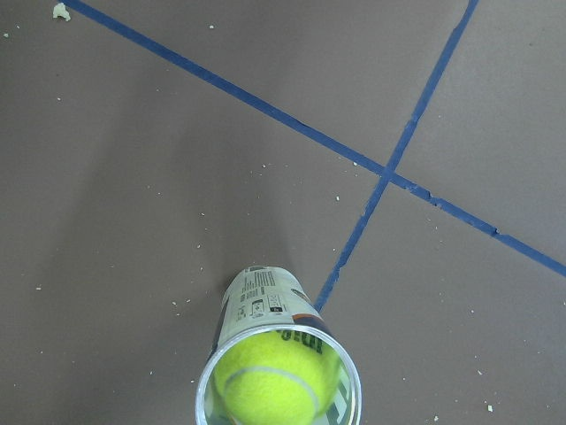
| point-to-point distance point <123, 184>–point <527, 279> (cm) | 41.3 |
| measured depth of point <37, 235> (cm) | 38.2 |
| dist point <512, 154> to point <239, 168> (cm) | 27.5 |
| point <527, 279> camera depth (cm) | 41.9 |
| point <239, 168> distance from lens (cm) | 39.4 |
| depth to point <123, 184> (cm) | 38.7 |
